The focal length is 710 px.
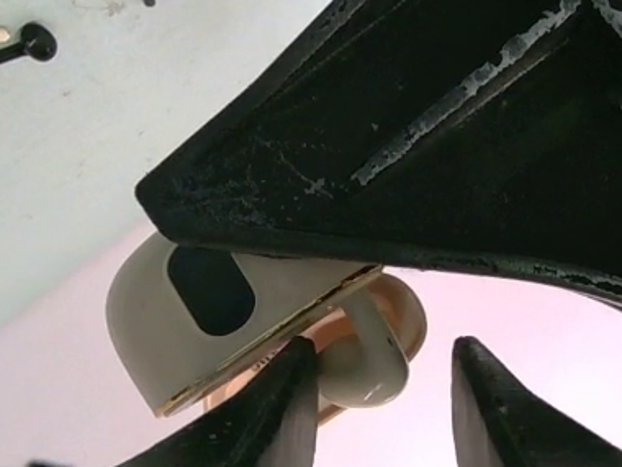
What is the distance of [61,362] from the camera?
78.2cm

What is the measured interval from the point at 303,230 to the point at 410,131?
24mm

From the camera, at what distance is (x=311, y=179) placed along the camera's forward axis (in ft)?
0.384

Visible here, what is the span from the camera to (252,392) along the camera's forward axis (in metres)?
0.106

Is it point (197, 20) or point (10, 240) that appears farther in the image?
point (10, 240)

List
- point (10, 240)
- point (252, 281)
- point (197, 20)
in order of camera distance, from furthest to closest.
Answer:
point (10, 240)
point (197, 20)
point (252, 281)

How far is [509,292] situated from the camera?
81.4 cm

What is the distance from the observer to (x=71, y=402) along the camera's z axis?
77.7 centimetres

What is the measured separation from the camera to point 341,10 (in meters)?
0.110

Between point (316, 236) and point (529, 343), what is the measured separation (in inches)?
29.35

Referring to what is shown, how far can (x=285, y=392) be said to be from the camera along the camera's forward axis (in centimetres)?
11.1

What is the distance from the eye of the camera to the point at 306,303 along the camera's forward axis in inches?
4.92

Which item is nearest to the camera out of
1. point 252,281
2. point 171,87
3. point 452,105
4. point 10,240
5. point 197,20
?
point 452,105

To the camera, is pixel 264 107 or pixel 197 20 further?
pixel 197 20

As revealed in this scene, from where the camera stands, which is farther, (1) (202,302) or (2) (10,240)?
(2) (10,240)

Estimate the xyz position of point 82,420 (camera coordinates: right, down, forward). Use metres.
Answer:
(-0.242, 0.200, 0.775)

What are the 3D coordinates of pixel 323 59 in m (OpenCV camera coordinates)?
(0.002, -0.028, 0.116)

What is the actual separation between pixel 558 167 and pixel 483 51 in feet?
0.072

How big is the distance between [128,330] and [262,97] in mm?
50

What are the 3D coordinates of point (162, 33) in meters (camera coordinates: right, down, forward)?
(-0.088, -0.120, 0.439)

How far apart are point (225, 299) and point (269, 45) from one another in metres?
0.479

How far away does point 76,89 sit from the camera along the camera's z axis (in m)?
0.430

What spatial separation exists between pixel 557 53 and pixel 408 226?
35 millimetres
